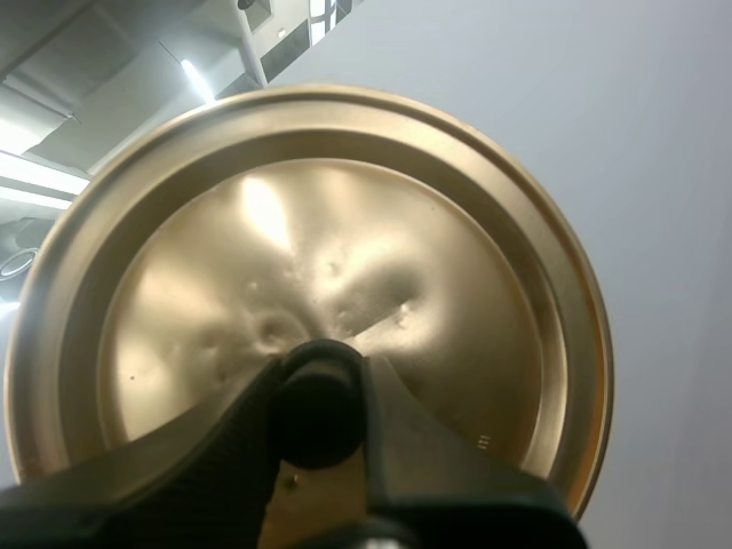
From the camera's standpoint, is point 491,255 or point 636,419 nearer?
point 491,255

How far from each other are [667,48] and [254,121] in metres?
0.474

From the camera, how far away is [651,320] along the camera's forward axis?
1.475 feet

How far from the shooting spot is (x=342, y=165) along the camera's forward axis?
156 millimetres

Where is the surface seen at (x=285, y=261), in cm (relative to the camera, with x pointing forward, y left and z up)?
(15.3, 3.1, 0.4)

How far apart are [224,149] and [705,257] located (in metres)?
0.497

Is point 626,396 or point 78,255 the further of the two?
point 626,396

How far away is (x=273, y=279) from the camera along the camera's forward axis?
0.153 metres

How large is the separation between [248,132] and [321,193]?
3.2 centimetres

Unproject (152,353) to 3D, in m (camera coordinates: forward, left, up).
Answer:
(0.150, 0.075, -0.027)

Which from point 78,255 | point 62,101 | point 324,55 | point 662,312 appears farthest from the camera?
point 62,101

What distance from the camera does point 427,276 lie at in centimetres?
15.5

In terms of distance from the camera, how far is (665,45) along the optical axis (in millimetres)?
439

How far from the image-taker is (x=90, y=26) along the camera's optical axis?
5.762 ft

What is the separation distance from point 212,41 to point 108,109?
0.749 meters

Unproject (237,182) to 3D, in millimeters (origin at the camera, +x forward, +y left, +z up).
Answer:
(155, 48, 32)

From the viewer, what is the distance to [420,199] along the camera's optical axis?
0.157 metres

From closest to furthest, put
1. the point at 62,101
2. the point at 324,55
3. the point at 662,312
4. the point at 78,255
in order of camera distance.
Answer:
the point at 78,255
the point at 324,55
the point at 662,312
the point at 62,101

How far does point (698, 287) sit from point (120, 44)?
7.581ft

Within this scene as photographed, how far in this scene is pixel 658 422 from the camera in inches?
18.01

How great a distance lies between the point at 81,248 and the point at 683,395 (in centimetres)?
54.1

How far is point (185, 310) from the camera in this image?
0.495 feet

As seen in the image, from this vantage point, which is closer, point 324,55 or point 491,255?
point 491,255
